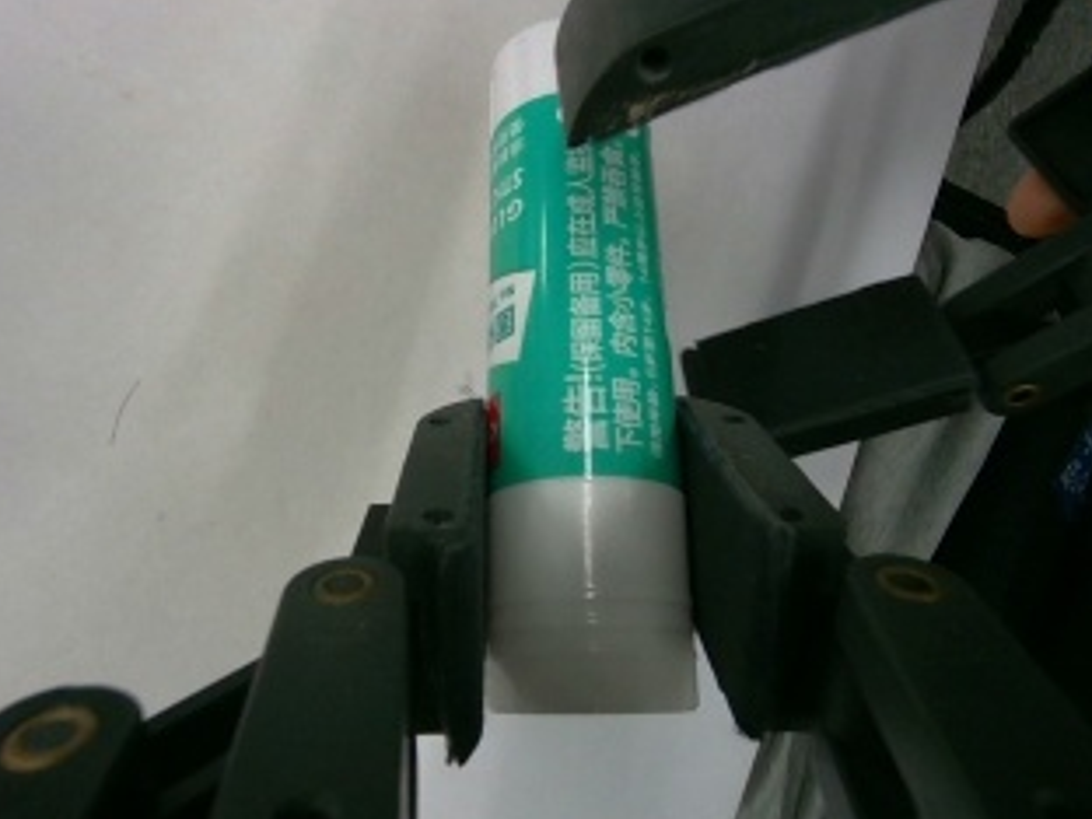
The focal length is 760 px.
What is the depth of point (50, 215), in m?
0.162
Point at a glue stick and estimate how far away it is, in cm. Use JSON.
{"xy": [593, 617], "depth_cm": 7.3}
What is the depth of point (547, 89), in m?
0.095
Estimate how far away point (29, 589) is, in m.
0.155
